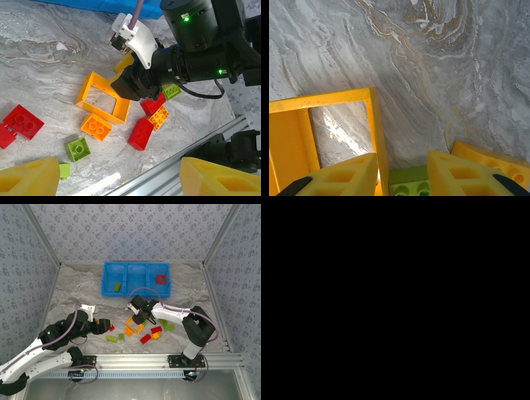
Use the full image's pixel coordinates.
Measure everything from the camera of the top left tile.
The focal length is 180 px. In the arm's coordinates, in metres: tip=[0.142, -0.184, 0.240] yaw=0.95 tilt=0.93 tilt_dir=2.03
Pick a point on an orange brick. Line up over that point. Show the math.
Orange brick: at (96, 127)
Spot straight below the gripper: (40, 164)
Gap right in the image ≈ 0.083 m
Gap up in the image ≈ 0.063 m
Image right, in the arm's axes = (cos(yaw), sin(yaw)) = (cos(0.95), sin(0.95)) = (0.582, 0.813)
Image up, in the arm's axes = (-sin(yaw), cos(yaw)) = (-0.813, 0.582)
Move = gap right × image right + gap up × image up = 0.083 × (0.582, 0.813) + 0.063 × (-0.813, 0.582) = (-0.003, 0.104) m
Goal = tip + move = (0.142, -0.184) + (-0.003, 0.104) = (0.139, -0.080) m
Length of the move = √((-0.003)² + 0.104²) = 0.104 m
Lined up to begin with (within 0.02 m)? 0.104 ≥ 0.02, so no
